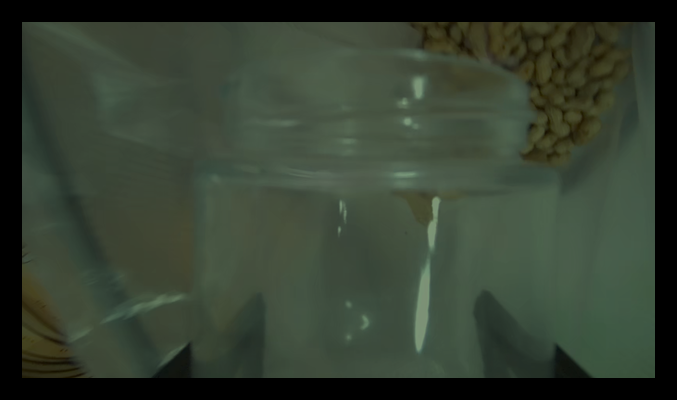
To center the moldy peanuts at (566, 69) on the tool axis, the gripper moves 0.17 meters right and 0.05 meters up.
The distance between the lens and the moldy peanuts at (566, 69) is 0.23 meters.
